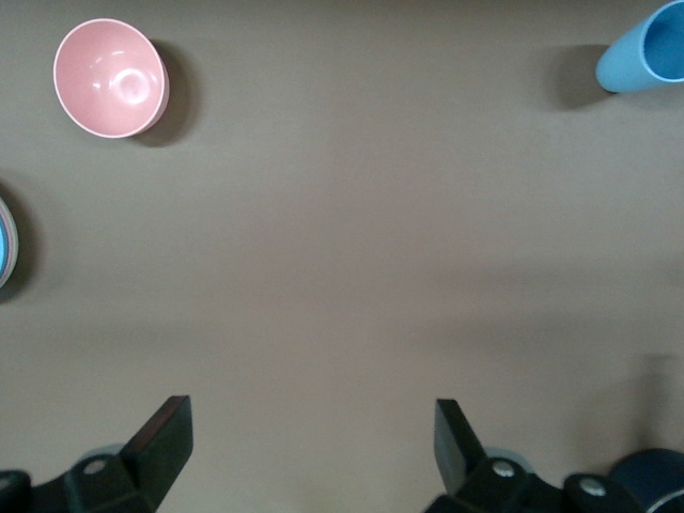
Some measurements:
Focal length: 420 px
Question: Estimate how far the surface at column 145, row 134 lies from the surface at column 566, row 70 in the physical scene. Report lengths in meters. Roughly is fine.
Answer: Approximately 0.56 meters

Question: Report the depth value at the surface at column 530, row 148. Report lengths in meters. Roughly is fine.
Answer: Approximately 0.54 meters

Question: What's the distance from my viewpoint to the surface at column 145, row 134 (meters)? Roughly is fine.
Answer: Approximately 0.56 meters

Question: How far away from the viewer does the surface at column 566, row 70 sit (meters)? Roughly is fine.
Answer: Approximately 0.52 meters

